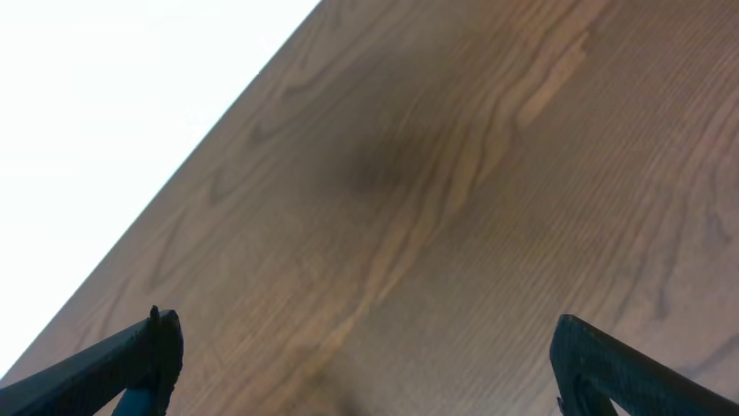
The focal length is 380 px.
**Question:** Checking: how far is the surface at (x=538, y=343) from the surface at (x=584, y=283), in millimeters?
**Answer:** The distance is about 63 mm.

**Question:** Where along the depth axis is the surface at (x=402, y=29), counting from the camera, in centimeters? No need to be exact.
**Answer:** 46 cm.

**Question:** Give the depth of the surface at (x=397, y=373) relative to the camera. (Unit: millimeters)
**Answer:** Looks like 342 mm.

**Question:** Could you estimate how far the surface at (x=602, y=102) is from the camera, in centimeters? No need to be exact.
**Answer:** The camera is 35 cm from the surface at (x=602, y=102).

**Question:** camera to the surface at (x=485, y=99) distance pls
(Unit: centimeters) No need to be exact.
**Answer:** Depth: 39 cm.

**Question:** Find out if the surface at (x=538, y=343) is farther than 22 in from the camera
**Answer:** nope

